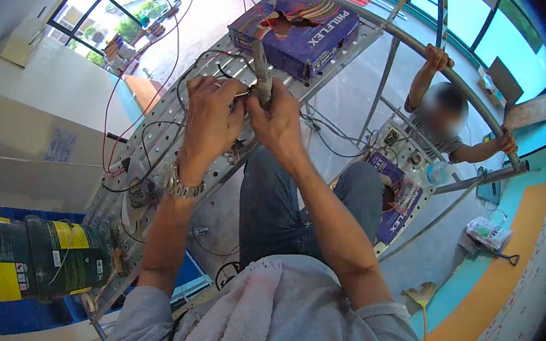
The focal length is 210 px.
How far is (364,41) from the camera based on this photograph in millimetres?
480

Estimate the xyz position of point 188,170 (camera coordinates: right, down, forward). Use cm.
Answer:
(-12.1, -0.1, 28.2)

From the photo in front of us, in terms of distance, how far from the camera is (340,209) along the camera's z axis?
1.068ft

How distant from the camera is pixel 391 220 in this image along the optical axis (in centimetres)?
67.2

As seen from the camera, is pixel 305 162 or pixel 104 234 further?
pixel 104 234

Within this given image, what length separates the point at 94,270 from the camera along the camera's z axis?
1.455 feet

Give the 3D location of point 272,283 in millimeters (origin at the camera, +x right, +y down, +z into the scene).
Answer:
(2, 187, 312)

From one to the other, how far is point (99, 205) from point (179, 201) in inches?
23.57

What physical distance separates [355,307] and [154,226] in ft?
1.183

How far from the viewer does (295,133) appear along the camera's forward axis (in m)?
0.305

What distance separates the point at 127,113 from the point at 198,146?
7.303 ft

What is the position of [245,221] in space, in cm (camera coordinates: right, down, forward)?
(-7.7, 14.6, 58.2)

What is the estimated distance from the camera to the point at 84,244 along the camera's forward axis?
442 millimetres

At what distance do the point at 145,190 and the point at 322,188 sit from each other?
1.497 feet

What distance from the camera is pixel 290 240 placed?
53.1 cm

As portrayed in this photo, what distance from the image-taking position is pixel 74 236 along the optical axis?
0.411m

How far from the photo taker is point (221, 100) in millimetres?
265

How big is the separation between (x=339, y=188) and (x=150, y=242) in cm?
52.8

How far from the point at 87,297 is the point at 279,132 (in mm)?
1072
